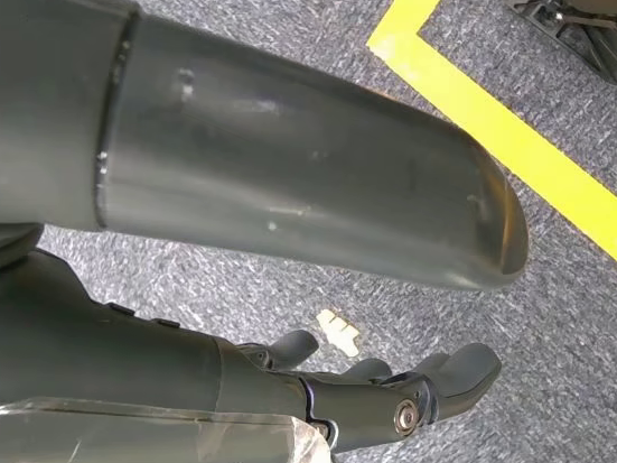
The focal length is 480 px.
Operator: depth from camera for pixel x=173, y=276
(in m) Round it.
Robot: Maybe 0.96 m.
Operator: Say whether pixel x=409, y=19 is located less than 0.4 m from the camera that shot this.
Robot: Nope
Operator: How far back from the lens is pixel x=592, y=49 in m? Round it.
Robot: It's about 0.53 m away.
